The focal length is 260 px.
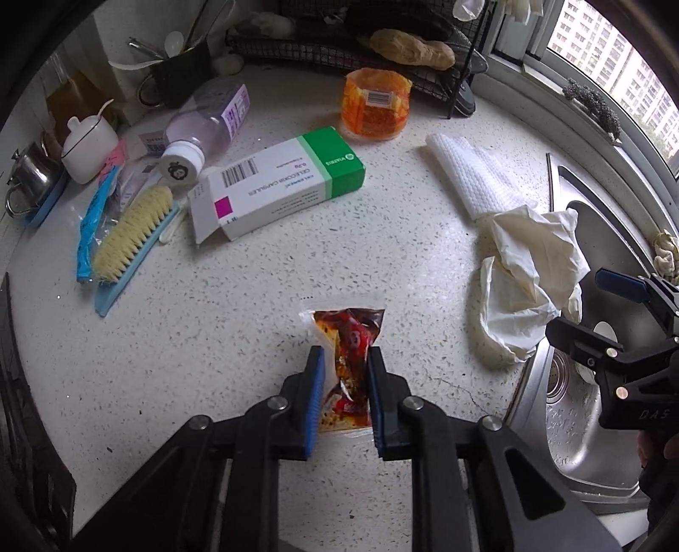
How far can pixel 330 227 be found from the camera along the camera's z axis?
0.582 feet

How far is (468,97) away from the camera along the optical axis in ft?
0.777

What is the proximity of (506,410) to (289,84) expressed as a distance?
1.364 ft

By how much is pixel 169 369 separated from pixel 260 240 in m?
0.110

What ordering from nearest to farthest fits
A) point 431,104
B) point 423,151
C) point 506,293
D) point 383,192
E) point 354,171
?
point 506,293, point 354,171, point 383,192, point 423,151, point 431,104

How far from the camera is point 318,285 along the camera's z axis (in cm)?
16.1

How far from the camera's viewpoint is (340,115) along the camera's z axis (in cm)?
23.3

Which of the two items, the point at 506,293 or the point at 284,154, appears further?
the point at 284,154

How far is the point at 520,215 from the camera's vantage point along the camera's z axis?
0.486 feet

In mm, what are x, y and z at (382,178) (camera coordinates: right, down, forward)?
(32, -87, 198)

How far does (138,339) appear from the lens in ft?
0.460

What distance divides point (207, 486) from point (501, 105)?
0.502 metres

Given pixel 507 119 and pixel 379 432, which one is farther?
pixel 507 119

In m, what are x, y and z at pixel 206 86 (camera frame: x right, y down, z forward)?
(-0.147, -0.212, 0.187)

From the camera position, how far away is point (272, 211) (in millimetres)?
165

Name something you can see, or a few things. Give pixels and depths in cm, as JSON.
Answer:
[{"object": "speckled counter", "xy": [255, 297], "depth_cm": 15.7}, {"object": "brush", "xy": [132, 234], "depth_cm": 14.5}, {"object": "gloves", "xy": [522, 297], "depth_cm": 14.2}, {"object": "folded white cloth", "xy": [471, 174], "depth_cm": 18.5}, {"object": "orange wrapper", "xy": [376, 106], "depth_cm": 18.1}, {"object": "tipped bottle", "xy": [208, 123], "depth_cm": 16.7}]

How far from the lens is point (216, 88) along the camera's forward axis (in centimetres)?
18.6

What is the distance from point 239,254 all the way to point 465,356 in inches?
6.44
